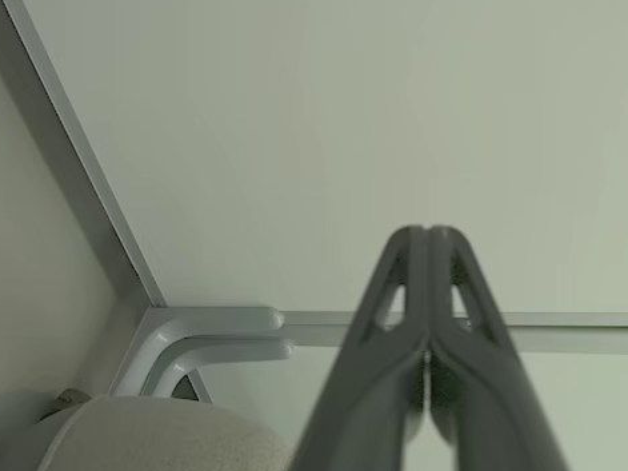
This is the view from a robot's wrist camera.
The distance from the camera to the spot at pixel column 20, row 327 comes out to 80.8 cm.
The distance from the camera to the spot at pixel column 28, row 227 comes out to 83.4 cm.
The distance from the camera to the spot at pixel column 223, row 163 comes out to 75.2 cm.
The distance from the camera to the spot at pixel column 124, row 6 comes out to 65.1 cm.
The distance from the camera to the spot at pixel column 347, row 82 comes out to 66.9 cm.
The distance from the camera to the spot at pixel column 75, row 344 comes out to 90.9 cm.
